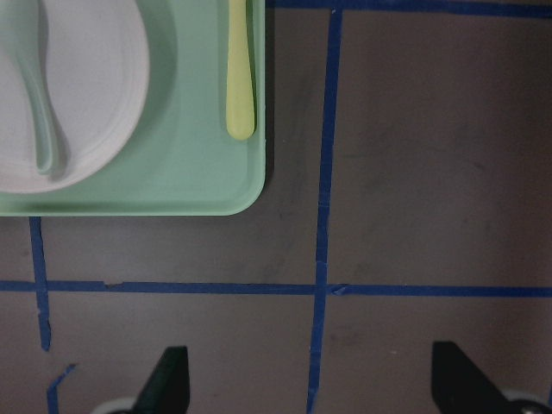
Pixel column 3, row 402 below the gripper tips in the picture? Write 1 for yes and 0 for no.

1

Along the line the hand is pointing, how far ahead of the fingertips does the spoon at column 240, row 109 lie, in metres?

0.163

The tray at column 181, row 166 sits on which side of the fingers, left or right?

left

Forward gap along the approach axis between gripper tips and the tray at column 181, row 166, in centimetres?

17.4

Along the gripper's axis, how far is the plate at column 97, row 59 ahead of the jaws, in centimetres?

16.0

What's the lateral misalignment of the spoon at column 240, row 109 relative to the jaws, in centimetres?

4.3 to the left

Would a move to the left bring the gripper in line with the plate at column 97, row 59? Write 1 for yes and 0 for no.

1

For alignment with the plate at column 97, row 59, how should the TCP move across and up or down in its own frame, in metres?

0.151 to the left and 0.155 up

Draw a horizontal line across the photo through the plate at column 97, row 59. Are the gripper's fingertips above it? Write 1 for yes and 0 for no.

0

